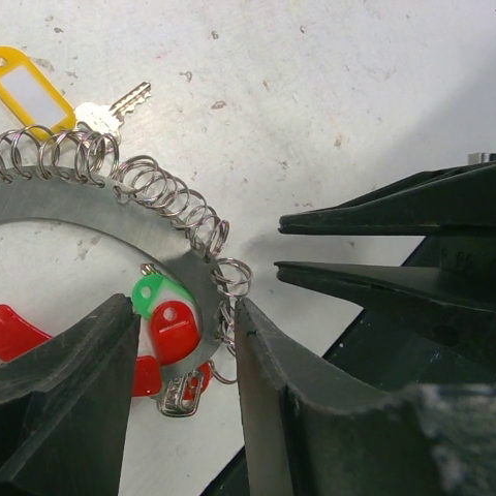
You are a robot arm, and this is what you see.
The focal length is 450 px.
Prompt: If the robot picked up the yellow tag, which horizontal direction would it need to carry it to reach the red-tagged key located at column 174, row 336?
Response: Right

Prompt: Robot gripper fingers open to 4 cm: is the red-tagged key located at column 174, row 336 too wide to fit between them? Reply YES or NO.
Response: NO

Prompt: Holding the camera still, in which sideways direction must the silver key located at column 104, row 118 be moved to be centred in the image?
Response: Right

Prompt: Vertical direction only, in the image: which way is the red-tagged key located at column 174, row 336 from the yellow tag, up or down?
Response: Down

